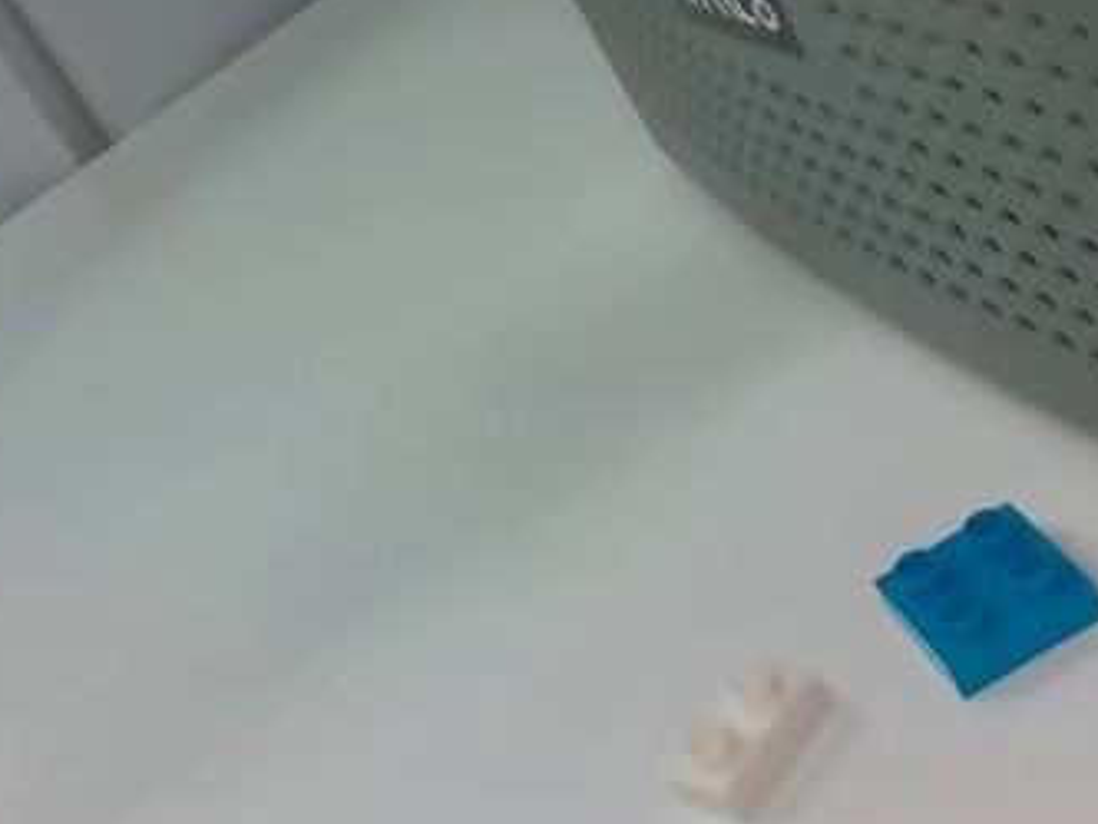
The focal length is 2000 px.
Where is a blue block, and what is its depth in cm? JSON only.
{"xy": [990, 594], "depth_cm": 38.3}
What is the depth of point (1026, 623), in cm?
37.4
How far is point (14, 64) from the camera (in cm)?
83.2
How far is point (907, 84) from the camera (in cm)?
36.1
